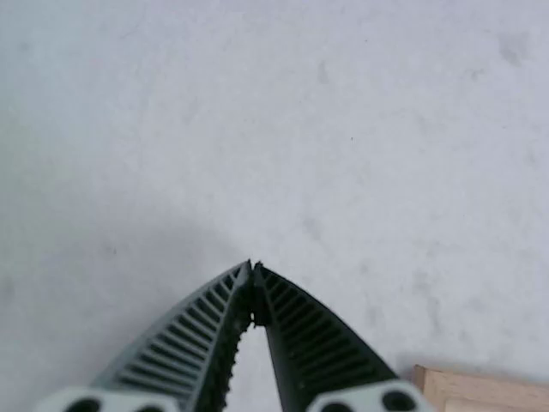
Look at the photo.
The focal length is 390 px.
What is the depth value of the point at <383, 121>? Spell it out.
One hundred seventy-one millimetres.

dist the point at <516, 100> to the point at <383, 121>? Spell it out.
Seventy-one millimetres.

how far the point at <517, 85> from the point at <99, 312>
Spell it out.
Two hundred nine millimetres.

How much more depth does the point at <517, 85> have than the point at <99, 312>? Spell it out.
Fifty-one millimetres.

what is distance of the point at <328, 90> to the camera
Spell it out.
One hundred sixty-nine millimetres.

Tell me how far into the scene the point at <368, 271> sits, measured from the camera. Spell it out.
One hundred fifty-seven millimetres.

I'm trying to figure out if the point at <39, 97> or the point at <516, 100> is closer to the camera. Which?
The point at <39, 97>.

